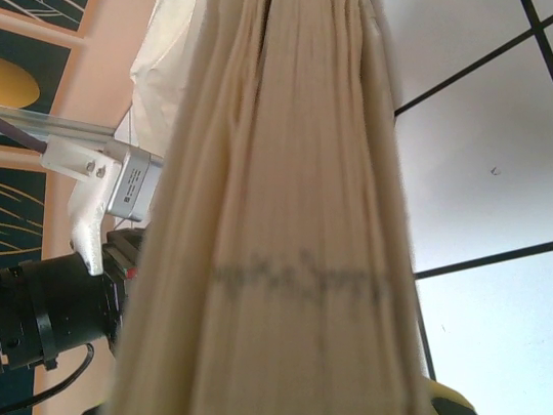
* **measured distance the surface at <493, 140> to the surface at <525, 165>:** 0.021 metres
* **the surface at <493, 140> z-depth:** 0.206 metres
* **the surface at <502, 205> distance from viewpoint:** 0.200 metres
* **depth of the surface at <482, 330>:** 0.202 metres
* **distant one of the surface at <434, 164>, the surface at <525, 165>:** the surface at <434, 164>
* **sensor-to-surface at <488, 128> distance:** 0.208 metres
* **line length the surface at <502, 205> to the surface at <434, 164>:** 0.044 metres
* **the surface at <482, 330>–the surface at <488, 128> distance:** 0.102 metres
